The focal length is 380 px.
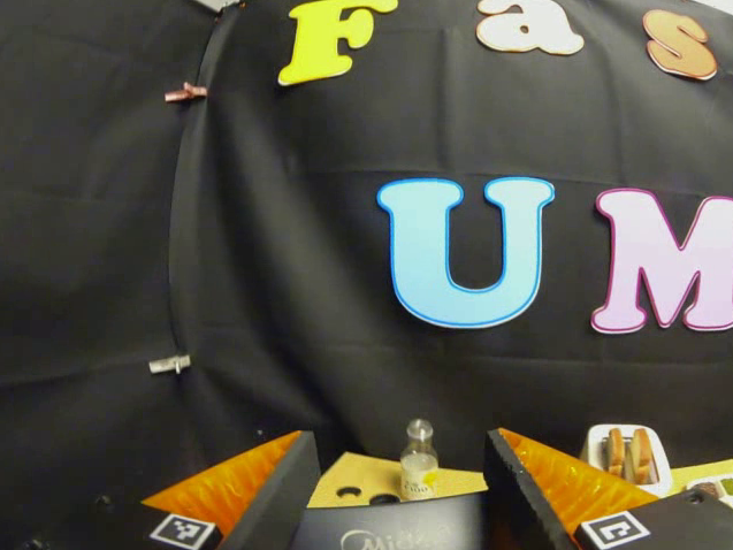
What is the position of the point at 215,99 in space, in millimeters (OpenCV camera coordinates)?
(-421, -536, 835)

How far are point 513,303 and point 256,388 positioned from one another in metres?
0.599

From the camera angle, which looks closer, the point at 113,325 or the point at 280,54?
the point at 113,325

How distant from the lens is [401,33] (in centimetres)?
69.6

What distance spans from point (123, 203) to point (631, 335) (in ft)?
3.561

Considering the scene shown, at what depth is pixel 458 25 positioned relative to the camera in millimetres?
651

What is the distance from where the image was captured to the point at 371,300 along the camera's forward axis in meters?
0.713

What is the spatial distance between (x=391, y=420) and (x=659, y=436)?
0.585m

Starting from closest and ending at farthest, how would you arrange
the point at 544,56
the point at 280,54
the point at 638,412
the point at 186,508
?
1. the point at 186,508
2. the point at 638,412
3. the point at 544,56
4. the point at 280,54

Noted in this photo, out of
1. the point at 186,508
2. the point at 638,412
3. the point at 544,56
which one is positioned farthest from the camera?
the point at 544,56

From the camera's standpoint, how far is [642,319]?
21.30 inches

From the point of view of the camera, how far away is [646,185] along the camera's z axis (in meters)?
0.534

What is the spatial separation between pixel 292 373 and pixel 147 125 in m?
0.753

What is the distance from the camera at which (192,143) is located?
82.9cm

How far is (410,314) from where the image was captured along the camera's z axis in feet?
2.255

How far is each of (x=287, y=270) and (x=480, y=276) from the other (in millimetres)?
393

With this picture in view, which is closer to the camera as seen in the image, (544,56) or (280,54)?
(544,56)

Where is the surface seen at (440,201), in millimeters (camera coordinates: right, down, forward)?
(137, -157, 672)

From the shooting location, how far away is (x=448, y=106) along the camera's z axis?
662mm

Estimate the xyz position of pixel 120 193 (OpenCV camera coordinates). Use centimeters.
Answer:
(-54.8, -20.2, 66.2)

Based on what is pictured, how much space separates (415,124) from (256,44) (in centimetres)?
60.8

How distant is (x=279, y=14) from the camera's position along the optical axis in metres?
0.813

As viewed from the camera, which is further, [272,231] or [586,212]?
[272,231]
